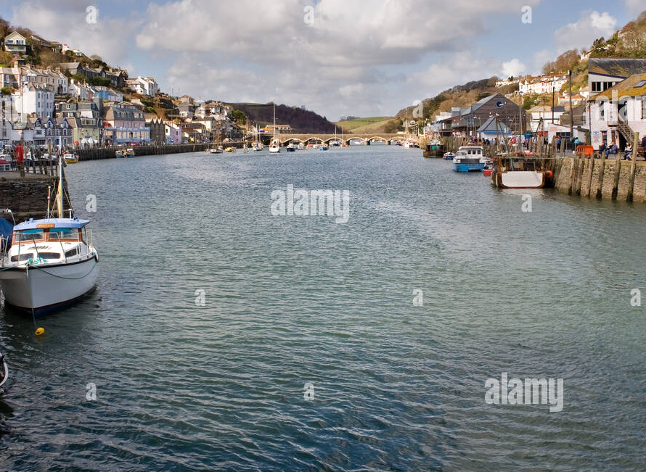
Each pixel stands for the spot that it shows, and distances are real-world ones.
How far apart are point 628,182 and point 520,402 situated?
41935mm

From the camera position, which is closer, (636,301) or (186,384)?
(186,384)

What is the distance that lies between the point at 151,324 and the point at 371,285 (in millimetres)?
9873

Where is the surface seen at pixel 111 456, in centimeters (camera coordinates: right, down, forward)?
(-432, 451, 1414)

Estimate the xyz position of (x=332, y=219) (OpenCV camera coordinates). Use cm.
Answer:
(68, -126, 5265)

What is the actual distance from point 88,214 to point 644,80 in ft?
172

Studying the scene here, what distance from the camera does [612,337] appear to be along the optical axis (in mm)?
21521

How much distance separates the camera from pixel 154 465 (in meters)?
13.8

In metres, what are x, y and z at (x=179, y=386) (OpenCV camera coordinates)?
(-3.71, 3.88, 17.94)

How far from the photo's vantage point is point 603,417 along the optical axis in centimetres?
1576

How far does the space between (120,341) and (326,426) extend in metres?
9.06

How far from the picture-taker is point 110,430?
15.3 metres

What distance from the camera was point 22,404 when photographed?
55.0 ft

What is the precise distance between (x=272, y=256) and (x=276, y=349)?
617 inches

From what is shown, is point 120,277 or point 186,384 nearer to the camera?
point 186,384

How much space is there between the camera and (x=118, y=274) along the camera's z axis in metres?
31.7

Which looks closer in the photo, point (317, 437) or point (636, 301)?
point (317, 437)

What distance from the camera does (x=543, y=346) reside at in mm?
20773

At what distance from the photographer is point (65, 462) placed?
45.5 feet

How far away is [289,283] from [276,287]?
3.19ft

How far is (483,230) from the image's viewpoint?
4492 centimetres

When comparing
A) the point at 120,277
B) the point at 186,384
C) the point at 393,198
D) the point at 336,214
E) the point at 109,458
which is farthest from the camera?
the point at 393,198

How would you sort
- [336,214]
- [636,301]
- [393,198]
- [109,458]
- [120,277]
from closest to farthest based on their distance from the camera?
[109,458] → [636,301] → [120,277] → [336,214] → [393,198]
